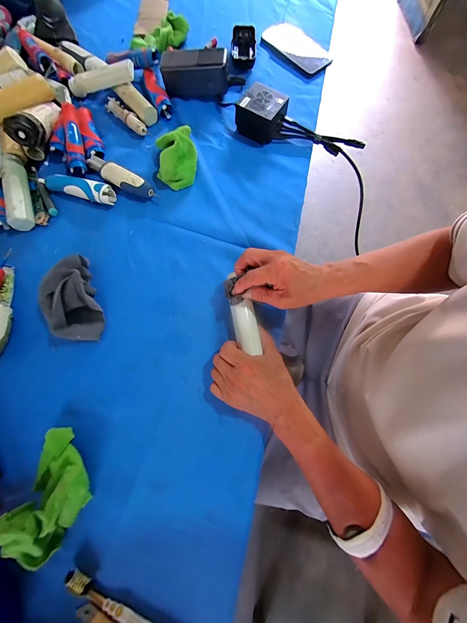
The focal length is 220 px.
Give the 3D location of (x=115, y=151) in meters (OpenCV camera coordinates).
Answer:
(-0.226, -0.306, 0.428)

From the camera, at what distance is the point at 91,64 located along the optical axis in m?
0.45

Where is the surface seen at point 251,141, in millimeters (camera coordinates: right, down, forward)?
(36, -335, 440)

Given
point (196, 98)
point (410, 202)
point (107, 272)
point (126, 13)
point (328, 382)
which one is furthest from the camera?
point (410, 202)

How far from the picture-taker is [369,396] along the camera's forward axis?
0.30 metres

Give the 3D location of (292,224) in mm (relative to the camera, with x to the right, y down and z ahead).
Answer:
(103, -153, 393)

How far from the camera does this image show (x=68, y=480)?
10.72 inches

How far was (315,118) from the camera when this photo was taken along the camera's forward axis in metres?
0.45

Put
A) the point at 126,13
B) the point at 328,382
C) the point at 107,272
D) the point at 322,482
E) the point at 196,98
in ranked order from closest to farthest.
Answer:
1. the point at 322,482
2. the point at 107,272
3. the point at 328,382
4. the point at 196,98
5. the point at 126,13

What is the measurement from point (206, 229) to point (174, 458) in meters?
0.36

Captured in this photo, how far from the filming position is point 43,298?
326 millimetres

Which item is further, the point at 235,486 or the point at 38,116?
the point at 38,116

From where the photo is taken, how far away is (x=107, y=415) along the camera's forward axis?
12.57 inches

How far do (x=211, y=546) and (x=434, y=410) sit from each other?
309mm

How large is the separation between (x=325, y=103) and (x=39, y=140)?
1559 millimetres

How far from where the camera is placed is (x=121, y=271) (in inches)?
14.61

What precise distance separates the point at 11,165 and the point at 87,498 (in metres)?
0.54

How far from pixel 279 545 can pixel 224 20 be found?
1507 mm

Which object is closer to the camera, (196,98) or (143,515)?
(143,515)

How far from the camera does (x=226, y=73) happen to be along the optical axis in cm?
43.1

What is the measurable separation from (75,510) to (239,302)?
33.4 centimetres

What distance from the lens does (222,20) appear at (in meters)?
0.52
